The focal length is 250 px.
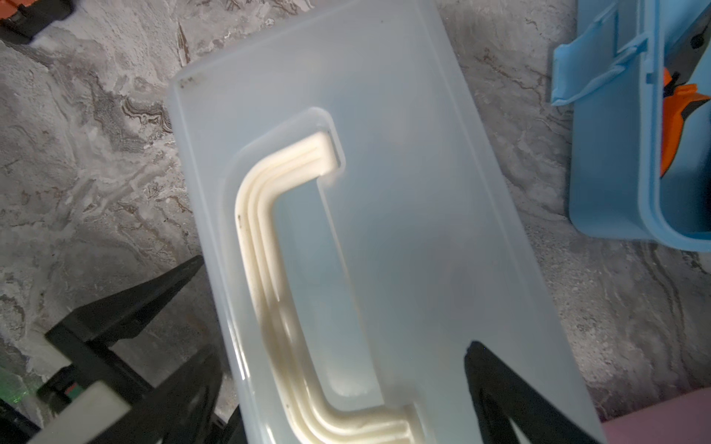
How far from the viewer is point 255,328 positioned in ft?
0.39

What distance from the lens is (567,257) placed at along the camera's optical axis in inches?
8.37

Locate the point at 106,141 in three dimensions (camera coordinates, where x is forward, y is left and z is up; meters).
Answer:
(0.284, 0.275, 0.082)

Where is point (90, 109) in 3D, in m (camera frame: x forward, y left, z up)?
(0.292, 0.301, 0.120)

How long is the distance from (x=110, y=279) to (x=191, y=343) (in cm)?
11.3

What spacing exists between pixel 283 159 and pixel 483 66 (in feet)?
0.74

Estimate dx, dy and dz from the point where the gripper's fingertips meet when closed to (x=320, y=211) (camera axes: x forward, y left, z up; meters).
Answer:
(0.022, 0.013, 0.054)

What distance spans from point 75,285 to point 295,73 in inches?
13.12

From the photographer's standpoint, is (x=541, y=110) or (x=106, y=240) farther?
(x=106, y=240)

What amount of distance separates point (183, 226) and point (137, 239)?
0.05m

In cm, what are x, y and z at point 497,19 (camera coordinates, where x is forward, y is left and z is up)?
(23.7, -14.5, 17.8)

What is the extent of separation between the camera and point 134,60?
29.4 cm

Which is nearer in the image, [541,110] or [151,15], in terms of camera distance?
[541,110]

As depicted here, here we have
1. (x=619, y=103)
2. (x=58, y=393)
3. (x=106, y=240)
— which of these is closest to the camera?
(x=58, y=393)

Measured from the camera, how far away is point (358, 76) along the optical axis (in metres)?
0.12

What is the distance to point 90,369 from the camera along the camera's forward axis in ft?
0.49

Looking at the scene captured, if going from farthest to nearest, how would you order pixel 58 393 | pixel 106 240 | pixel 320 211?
pixel 106 240 > pixel 58 393 > pixel 320 211

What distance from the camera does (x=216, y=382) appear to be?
0.09m

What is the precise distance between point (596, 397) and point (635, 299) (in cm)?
8.1

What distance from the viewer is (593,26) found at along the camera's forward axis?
19.0 cm

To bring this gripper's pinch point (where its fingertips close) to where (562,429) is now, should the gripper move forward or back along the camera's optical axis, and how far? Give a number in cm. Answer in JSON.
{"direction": "back", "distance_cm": 3.6}

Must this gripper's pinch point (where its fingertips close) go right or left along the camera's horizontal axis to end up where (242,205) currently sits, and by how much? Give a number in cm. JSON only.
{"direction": "left", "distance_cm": 4.8}

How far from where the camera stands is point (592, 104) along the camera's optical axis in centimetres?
19.5

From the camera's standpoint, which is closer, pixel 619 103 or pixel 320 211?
pixel 320 211

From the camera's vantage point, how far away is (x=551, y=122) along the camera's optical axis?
0.22m

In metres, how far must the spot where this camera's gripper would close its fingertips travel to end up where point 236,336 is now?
0.06

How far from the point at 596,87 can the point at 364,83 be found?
0.651 feet
